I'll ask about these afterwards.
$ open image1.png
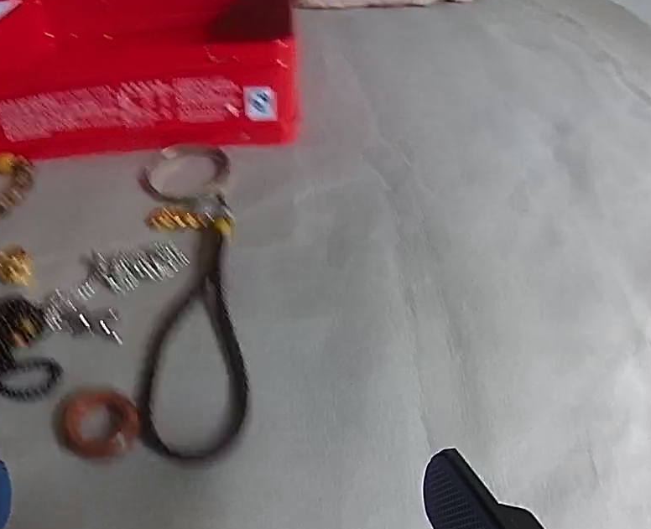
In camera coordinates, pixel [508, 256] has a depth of 10.2 inches.
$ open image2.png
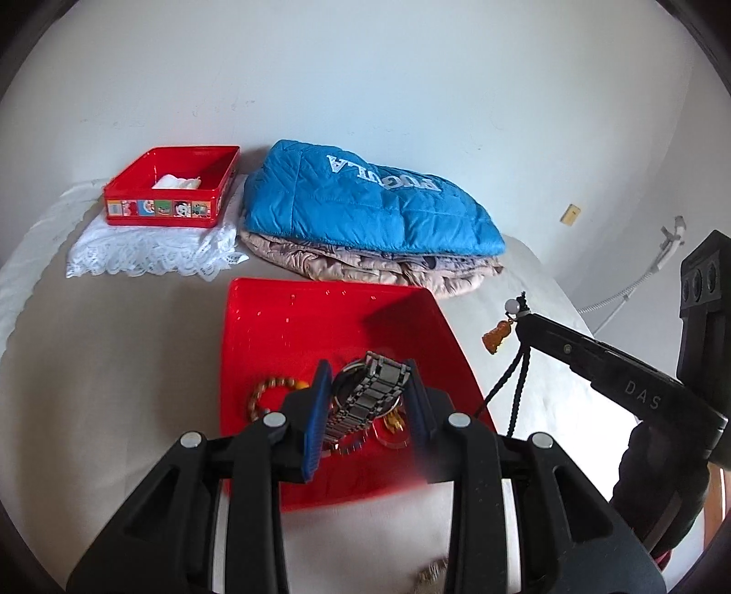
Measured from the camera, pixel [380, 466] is 9.9 inches away.
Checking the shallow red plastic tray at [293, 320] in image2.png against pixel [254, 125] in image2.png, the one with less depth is the shallow red plastic tray at [293, 320] in image2.png.
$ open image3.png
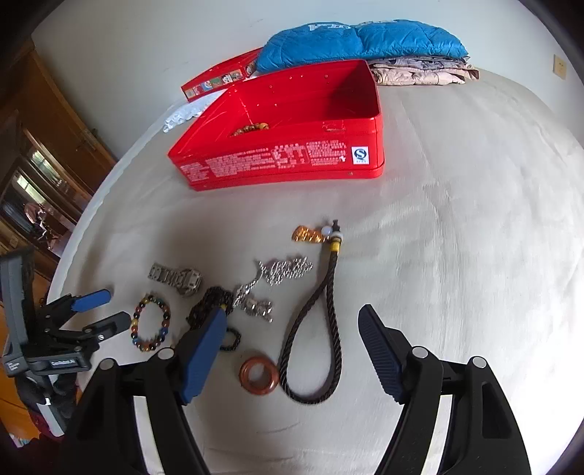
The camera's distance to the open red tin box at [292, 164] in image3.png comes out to 8.4 inches.
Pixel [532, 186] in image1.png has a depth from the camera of 12.0 inches.
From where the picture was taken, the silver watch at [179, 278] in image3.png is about 8.3 inches away.
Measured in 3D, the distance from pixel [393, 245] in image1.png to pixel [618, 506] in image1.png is 6.4 inches.
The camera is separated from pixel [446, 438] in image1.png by 7.4 inches.
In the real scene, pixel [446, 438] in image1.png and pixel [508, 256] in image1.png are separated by 4.4 inches, point to point.
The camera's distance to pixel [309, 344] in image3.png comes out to 5.8 inches.
